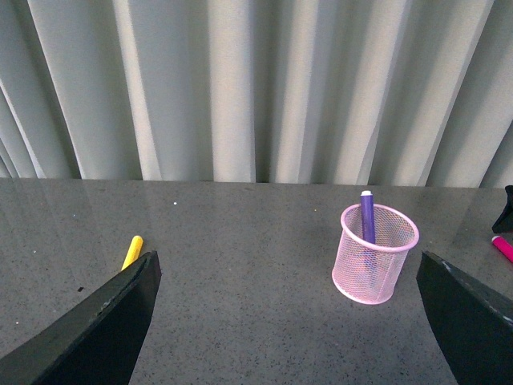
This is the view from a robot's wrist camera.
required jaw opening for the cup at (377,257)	7.6 centimetres
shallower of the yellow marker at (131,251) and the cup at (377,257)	the cup
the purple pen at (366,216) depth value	40.2 centimetres
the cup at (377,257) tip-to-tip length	12.5 centimetres
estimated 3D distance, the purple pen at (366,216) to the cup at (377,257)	6.3 centimetres
